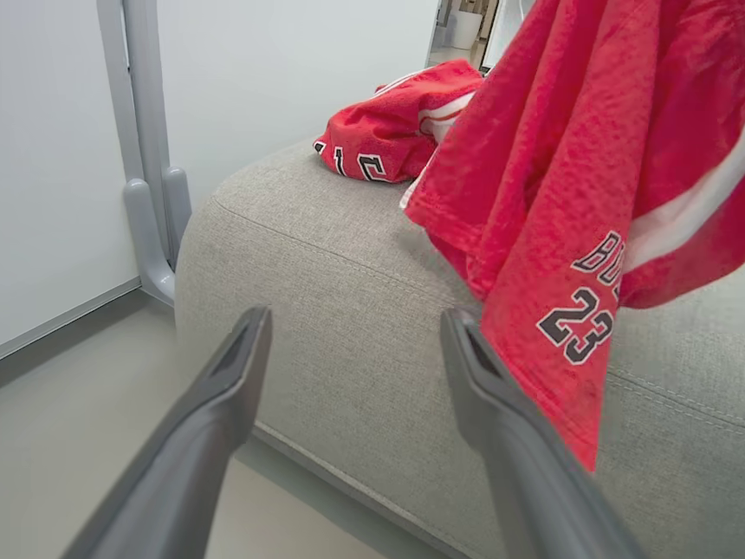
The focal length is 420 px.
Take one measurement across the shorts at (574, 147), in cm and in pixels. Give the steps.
True size: about 16.9 cm
Edge pixels: (487, 77), (729, 273)
Size in pixels = sqrt((729 - 487)^2 + (273 - 77)^2) = 311 px
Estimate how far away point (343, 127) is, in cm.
38.6
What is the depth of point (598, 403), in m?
0.23
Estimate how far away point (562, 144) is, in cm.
21.5
